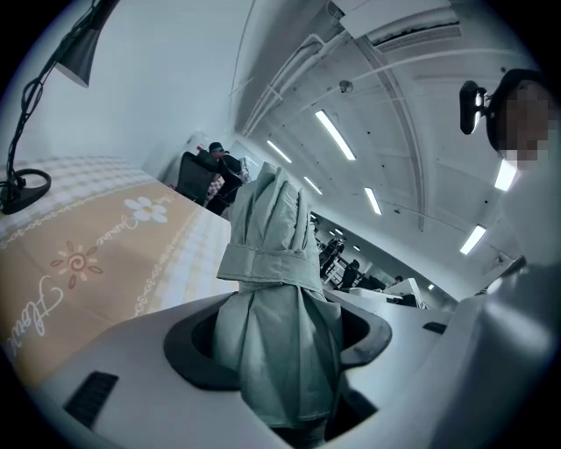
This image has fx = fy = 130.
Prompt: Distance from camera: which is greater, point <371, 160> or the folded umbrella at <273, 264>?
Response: point <371, 160>

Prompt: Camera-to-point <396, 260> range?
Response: 352 cm

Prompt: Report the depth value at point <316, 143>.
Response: 398 cm

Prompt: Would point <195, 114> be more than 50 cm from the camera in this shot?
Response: yes

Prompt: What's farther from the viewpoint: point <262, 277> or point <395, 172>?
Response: point <395, 172>

